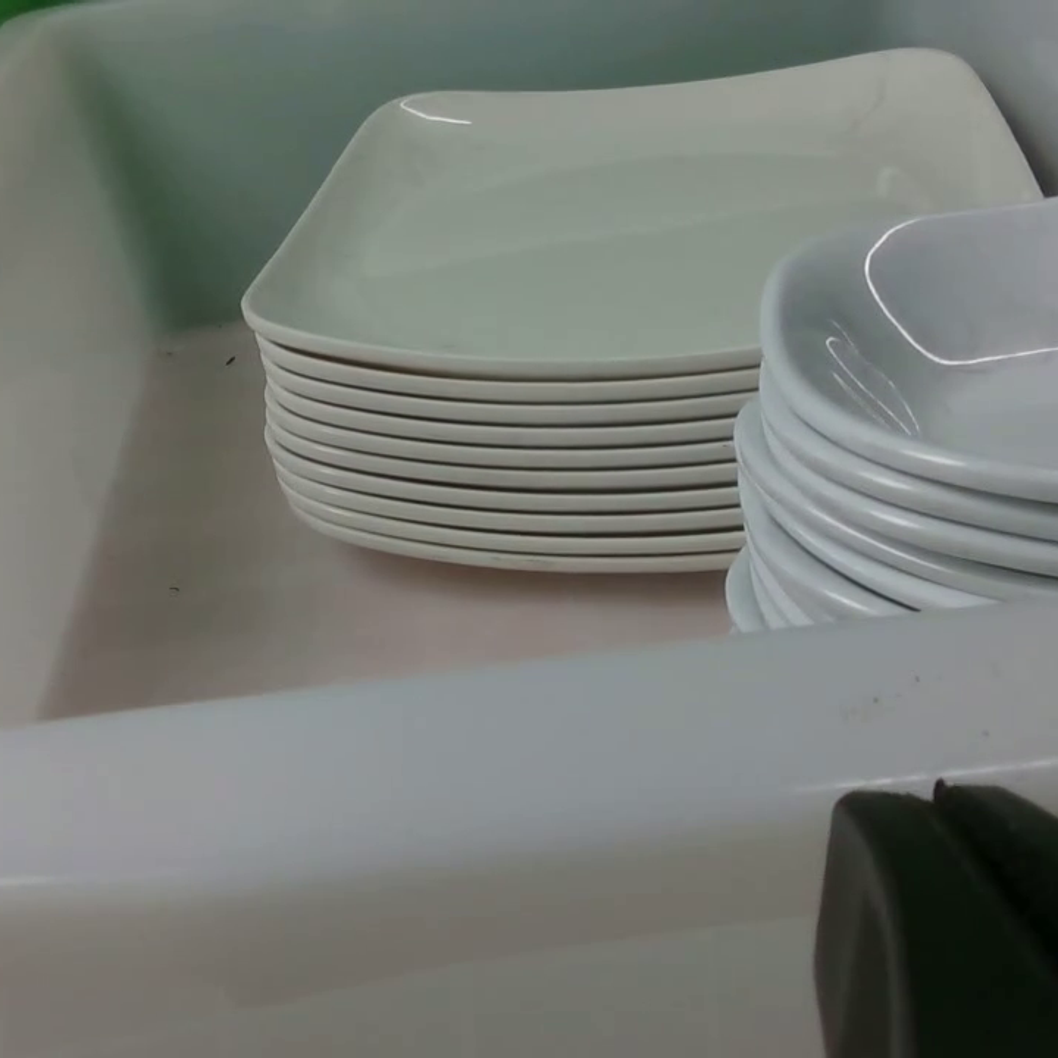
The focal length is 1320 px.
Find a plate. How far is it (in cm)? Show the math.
Position in the image: (540, 237)
Endpoints: (270, 259), (1037, 189)
Size in pixels = sqrt((1037 - 270)^2 + (259 - 189)^2) = 770 px
True size: about 23.5 cm
Distance = focal length * true size / size in pixels = 1320 * 23.5 / 770 = 40.3 cm
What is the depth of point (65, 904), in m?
0.143
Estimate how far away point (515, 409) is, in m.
0.364
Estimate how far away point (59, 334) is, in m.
0.476
